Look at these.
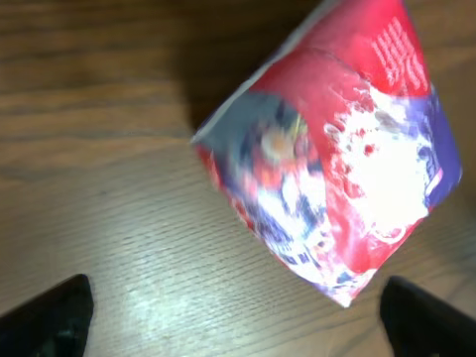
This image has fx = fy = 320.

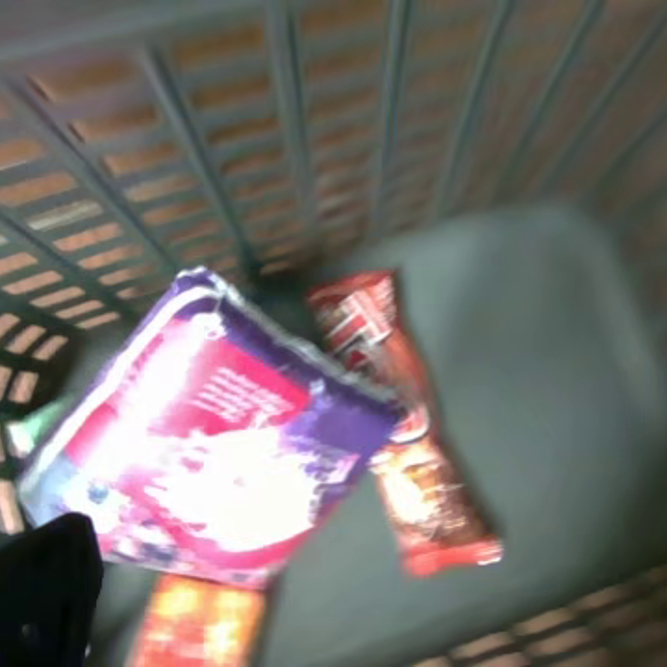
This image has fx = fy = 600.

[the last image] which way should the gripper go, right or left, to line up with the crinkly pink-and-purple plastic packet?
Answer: left
